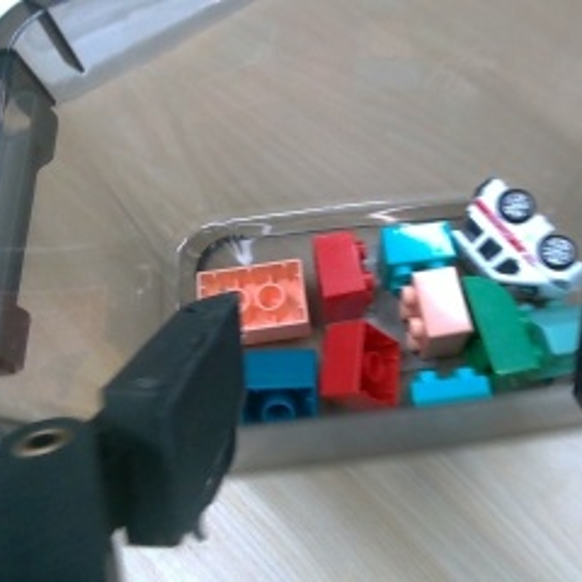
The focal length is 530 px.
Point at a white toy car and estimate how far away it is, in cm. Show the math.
Location: (510, 243)
Edge pixels: (474, 202), (566, 295)
Size in pixels = sqrt((566 - 474)^2 + (295 - 202)^2) = 131 px
Actual size: about 5.9 cm
Distance = focal length * actual size / size in pixels = 530 * 5.9 / 131 = 23.9 cm
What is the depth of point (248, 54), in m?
0.337
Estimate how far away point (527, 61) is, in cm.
34.6
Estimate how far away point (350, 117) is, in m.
0.319
